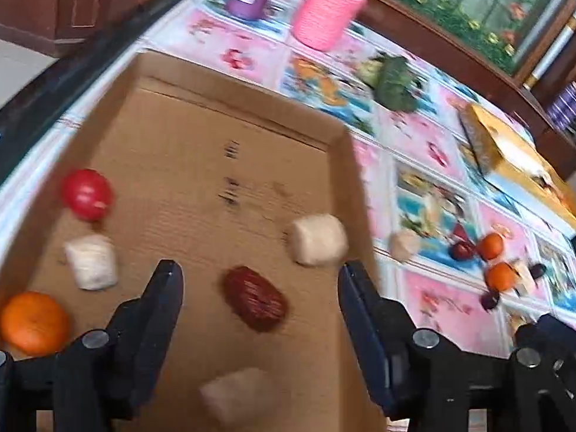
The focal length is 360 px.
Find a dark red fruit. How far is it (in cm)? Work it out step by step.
Location: (256, 298)
Edge pixels: (237, 315), (269, 280)
Apparent span = sqrt((269 - 237)^2 + (315 - 280)^2) = 47 px
Actual span ≈ 2.7 cm
Distance = focal length * actual span / apparent span = 360 * 2.7 / 47 = 20.7 cm
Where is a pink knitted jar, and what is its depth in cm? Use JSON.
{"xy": [331, 9], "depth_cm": 47.0}
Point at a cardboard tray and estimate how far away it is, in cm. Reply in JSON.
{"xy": [245, 106], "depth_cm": 32.5}
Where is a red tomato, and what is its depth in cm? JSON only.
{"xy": [88, 193], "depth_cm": 19.4}
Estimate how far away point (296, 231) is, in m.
0.246
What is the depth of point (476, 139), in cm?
51.4
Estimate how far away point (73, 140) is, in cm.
20.8
